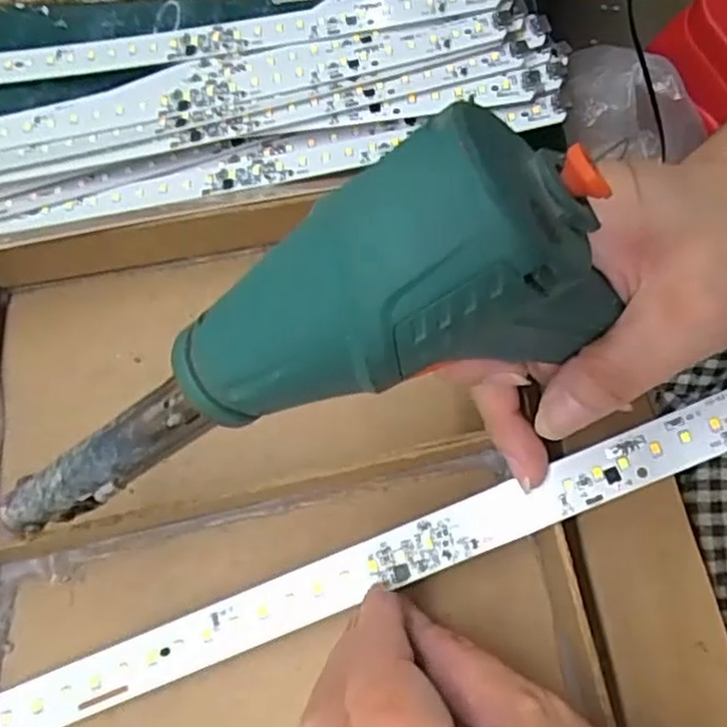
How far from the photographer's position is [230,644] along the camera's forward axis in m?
0.248

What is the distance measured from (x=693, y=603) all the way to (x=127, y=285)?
9.92 inches

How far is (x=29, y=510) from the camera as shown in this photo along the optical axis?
204 millimetres

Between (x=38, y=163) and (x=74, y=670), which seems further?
(x=38, y=163)

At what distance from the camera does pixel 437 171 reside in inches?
4.84

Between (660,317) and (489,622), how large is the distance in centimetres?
12.7

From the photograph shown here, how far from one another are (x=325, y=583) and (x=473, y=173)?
0.166 meters

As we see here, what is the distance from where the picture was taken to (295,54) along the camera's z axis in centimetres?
30.4

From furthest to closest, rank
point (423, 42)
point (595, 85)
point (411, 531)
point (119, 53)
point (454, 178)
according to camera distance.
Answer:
1. point (595, 85)
2. point (119, 53)
3. point (423, 42)
4. point (411, 531)
5. point (454, 178)

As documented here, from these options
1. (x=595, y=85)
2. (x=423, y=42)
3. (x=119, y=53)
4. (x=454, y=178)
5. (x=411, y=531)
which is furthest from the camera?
(x=595, y=85)

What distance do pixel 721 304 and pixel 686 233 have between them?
0.022 metres

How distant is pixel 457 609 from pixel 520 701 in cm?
6.0

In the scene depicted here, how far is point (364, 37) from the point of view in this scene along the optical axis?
11.76 inches

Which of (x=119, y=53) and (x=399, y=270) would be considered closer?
(x=399, y=270)

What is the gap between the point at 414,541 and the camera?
0.239 metres

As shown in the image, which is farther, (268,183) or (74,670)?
(268,183)

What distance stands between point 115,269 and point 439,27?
6.86 inches

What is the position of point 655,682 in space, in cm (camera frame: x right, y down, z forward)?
(10.1, 10.9, 24.5)

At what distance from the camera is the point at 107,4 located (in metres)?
0.347

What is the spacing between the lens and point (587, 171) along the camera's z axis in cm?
13.5

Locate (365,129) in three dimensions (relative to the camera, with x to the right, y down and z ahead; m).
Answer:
(0.001, -0.101, 0.292)

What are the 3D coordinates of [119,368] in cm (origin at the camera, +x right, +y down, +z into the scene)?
(-9.6, 0.1, 29.1)

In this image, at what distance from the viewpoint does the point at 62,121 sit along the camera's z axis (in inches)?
12.21
